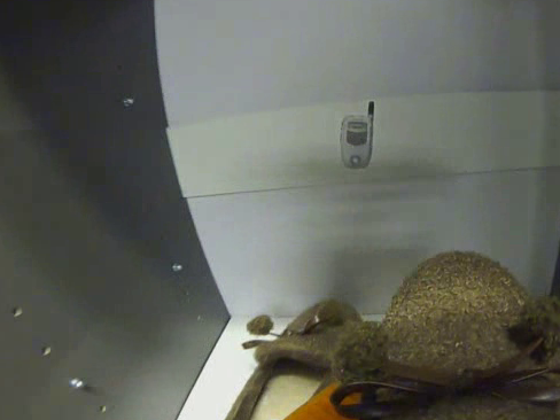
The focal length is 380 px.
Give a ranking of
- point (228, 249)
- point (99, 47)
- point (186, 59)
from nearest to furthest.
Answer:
point (99, 47)
point (186, 59)
point (228, 249)

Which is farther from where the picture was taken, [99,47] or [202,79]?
[202,79]

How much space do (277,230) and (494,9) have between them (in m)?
0.28

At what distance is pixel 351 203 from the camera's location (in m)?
0.31

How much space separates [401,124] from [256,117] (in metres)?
0.12

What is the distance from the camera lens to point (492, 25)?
0.21m

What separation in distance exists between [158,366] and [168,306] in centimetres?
6.0

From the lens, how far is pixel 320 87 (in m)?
0.27

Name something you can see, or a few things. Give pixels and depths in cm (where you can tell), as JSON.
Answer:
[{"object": "white back panel", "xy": [358, 33], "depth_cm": 24.9}, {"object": "flip phone", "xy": [357, 140], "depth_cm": 28.4}, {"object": "shoe cabinet", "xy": [25, 240]}]

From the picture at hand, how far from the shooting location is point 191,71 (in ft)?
0.98

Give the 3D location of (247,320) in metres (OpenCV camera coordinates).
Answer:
(-0.041, 0.135, 0.394)

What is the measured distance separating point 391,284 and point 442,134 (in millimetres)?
166

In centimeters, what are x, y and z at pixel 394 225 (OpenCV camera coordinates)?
(9.6, 1.5, 30.7)

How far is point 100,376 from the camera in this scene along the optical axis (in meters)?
0.21

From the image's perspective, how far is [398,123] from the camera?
0.27 meters

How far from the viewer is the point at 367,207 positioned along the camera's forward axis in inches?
12.05

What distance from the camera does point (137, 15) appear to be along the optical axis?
0.27 m

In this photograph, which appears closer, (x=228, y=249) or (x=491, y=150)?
(x=491, y=150)
